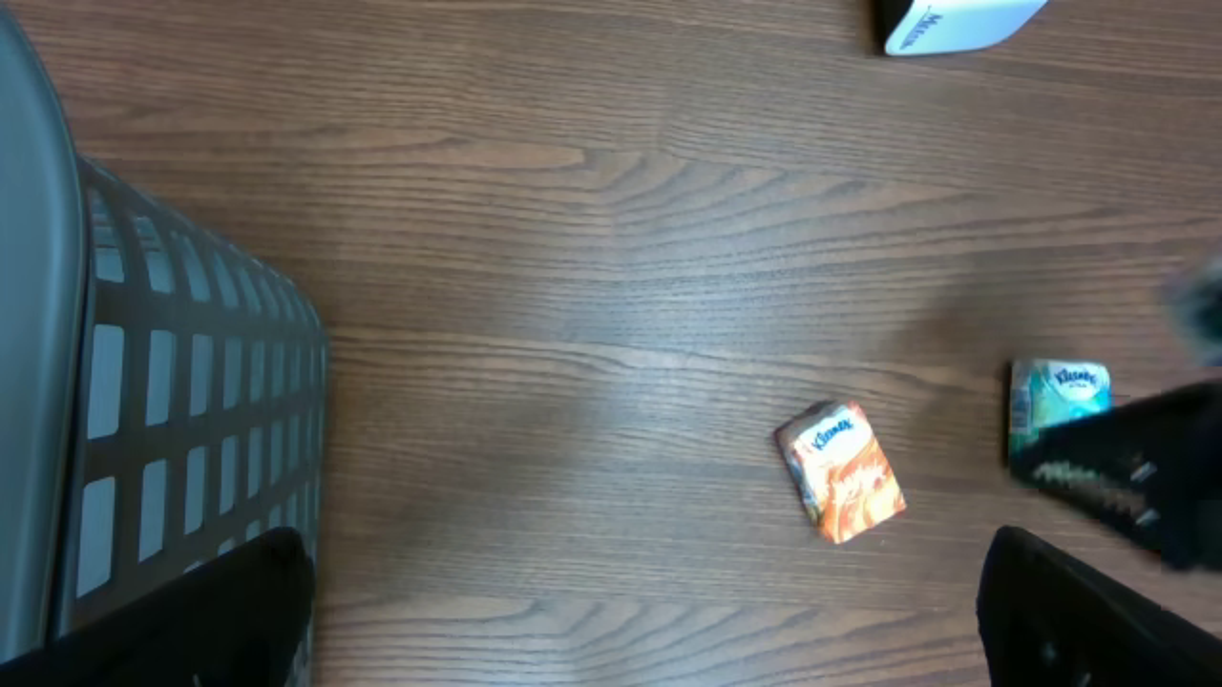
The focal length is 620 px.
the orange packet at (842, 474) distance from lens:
37.5 centimeters
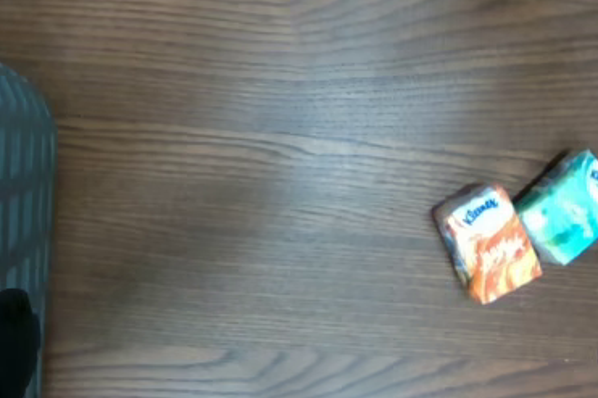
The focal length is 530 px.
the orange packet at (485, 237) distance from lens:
37.5 centimeters
